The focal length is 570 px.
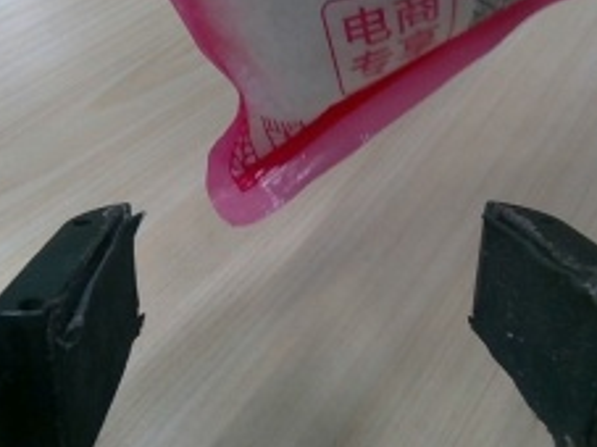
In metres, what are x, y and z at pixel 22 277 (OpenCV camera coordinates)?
(-0.036, 0.007, 0.072)

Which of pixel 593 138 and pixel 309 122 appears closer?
pixel 309 122

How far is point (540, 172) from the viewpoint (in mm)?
197

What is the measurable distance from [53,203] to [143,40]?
0.333ft

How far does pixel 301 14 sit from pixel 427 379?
0.309 ft

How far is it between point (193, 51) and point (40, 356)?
20.2cm

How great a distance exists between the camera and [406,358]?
0.150 metres

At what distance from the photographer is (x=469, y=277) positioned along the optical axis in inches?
6.61

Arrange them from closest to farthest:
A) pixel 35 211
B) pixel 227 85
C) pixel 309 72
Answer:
pixel 309 72 → pixel 35 211 → pixel 227 85

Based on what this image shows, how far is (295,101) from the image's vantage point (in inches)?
4.68

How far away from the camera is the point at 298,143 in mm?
129

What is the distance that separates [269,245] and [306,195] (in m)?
0.024

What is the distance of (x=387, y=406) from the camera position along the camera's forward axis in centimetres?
14.2

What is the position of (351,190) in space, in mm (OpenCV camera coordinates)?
(17, -11, 190)

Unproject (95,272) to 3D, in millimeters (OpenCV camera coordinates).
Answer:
(-28, 7, 77)

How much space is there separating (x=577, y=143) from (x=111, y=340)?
0.183 m

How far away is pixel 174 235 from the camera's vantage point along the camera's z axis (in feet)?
0.577

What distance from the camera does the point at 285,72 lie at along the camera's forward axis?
0.370 feet

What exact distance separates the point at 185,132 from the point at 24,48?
0.334ft

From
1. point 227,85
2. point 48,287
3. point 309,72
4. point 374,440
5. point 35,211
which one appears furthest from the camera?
point 227,85

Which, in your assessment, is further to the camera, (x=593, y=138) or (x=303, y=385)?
(x=593, y=138)

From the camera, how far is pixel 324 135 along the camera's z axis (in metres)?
0.128
